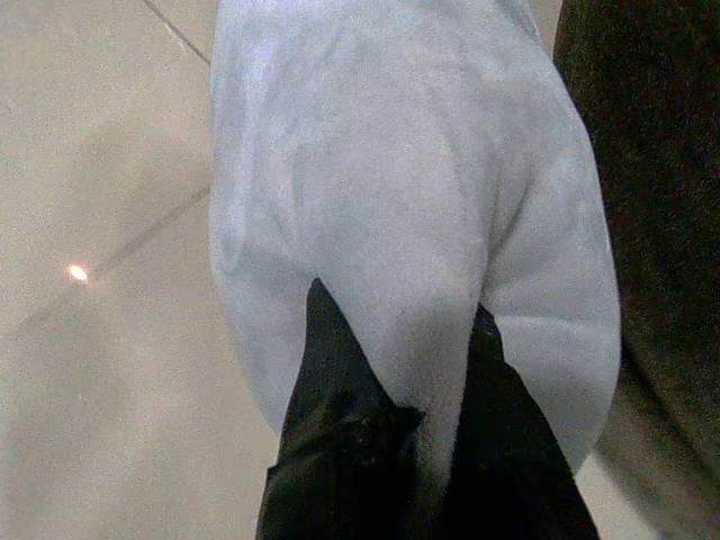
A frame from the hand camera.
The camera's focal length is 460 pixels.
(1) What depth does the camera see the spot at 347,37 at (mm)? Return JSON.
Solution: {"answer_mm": 94}
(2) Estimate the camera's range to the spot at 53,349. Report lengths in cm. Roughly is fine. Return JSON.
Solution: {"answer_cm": 52}
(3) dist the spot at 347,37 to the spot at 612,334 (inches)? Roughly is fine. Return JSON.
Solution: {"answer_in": 3}
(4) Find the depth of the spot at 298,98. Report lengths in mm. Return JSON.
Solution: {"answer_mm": 93}
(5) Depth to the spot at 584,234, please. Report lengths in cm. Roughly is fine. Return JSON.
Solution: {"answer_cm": 10}
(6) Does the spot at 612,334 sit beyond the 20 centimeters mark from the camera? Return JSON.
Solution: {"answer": false}
